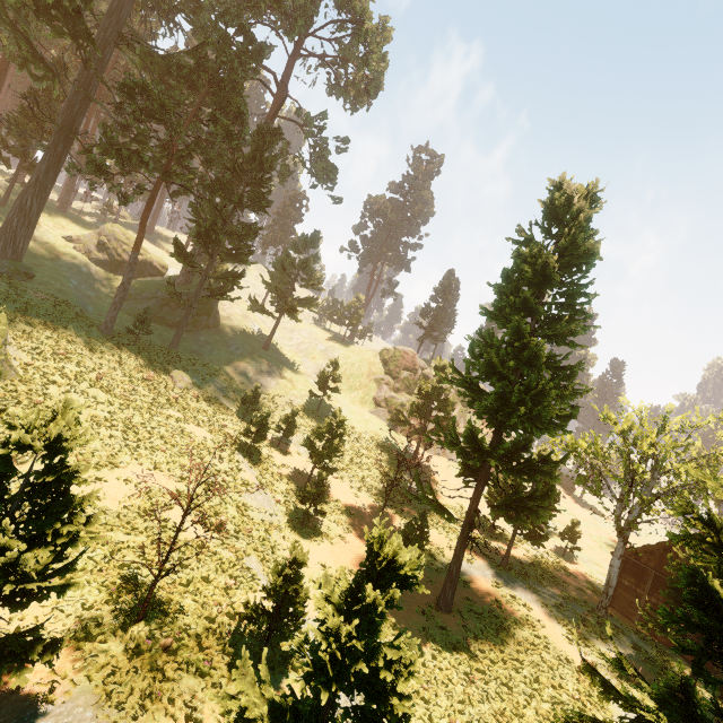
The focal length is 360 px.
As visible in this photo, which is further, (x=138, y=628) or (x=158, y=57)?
(x=158, y=57)

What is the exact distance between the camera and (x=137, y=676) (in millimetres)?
8758

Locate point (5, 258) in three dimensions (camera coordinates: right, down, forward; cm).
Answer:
(-2856, -828, 2897)

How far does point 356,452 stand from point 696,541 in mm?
27611

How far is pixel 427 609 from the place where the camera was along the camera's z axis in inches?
742

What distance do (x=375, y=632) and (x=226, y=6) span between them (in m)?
49.1

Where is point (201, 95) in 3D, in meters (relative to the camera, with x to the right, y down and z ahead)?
(-14.16, -23.57, 32.03)

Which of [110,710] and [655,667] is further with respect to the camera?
[655,667]

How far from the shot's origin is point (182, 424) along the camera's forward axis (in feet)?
79.6

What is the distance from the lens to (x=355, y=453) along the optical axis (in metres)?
34.8

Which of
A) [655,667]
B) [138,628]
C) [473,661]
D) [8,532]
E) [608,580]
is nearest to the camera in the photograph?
[8,532]

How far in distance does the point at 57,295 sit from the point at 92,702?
33176 mm

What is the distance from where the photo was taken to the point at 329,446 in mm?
25766

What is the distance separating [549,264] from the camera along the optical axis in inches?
707

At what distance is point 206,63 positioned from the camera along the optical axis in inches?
1209

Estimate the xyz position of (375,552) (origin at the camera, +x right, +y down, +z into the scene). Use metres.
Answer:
(0.27, 3.65, 6.88)

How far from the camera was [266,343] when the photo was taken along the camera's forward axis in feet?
154

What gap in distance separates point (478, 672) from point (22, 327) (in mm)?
31611

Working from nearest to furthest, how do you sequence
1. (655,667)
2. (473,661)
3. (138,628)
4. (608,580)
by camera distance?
(138,628) < (473,661) < (655,667) < (608,580)

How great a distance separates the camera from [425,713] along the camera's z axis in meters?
12.7

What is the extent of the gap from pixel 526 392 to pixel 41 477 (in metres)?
17.8

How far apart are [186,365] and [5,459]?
2988 centimetres
